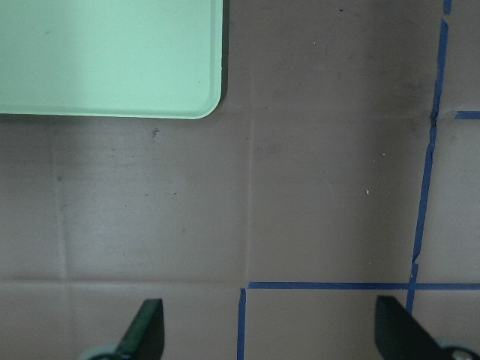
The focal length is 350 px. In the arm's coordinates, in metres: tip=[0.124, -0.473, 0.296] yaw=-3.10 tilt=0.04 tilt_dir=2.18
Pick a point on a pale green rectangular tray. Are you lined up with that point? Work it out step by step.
Pale green rectangular tray: at (106, 58)
Spot straight below the gripper: (247, 195)
Gap right in the image ≈ -0.166 m
Gap up in the image ≈ 0.172 m
Image right, in the arm's axes = (cos(yaw), sin(yaw)) = (cos(-3.10), sin(-3.10)) = (-0.999, -0.042)
Image up, in the arm's axes = (-sin(yaw), cos(yaw)) = (0.042, -0.999)
Move = gap right · image right + gap up · image up = -0.166 · (-0.999, -0.042) + 0.172 · (0.042, -0.999) = (0.173, -0.165) m
Goal = tip + move = (0.124, -0.473) + (0.173, -0.165) = (0.297, -0.638) m
Distance to move = √(0.173² + (-0.165)²) = 0.239 m
Lined up (within 0.02 m)? 0.239 ≥ 0.02, so no
